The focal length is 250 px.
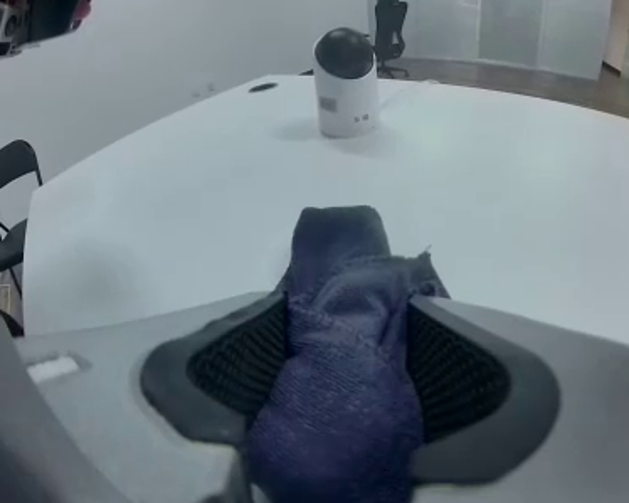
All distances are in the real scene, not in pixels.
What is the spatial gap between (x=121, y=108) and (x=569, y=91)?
5104mm

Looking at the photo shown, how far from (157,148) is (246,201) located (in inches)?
9.23

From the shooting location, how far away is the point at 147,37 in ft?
5.52

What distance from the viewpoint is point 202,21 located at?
6.298 feet

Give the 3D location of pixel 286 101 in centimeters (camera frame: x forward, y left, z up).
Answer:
(38.4, 5.3, 25.1)

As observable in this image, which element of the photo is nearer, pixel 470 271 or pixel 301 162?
pixel 470 271

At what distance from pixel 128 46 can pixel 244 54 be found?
4.508ft

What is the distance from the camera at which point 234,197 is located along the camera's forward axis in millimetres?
222

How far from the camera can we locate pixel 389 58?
7.833ft

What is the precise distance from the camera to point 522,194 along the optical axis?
16.4 centimetres

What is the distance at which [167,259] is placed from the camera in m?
0.18

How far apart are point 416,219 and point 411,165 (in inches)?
2.72

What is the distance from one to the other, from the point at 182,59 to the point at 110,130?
3.406 ft

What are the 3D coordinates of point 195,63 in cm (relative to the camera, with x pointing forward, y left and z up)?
(215.4, 136.9, 193.4)

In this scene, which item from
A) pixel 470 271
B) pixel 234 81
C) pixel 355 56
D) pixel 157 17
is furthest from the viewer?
pixel 234 81

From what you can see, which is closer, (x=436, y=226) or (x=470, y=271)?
(x=470, y=271)

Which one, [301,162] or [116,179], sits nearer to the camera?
[301,162]

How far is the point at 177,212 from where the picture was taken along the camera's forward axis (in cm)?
22.0

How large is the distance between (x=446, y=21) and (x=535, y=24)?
149.5 centimetres

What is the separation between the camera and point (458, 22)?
262.1 cm

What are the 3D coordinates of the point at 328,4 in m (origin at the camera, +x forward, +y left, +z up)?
(2.822, -0.130, 3.883)

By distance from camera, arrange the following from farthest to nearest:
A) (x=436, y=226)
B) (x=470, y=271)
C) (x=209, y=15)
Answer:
(x=209, y=15), (x=436, y=226), (x=470, y=271)

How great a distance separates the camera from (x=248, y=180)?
236 mm
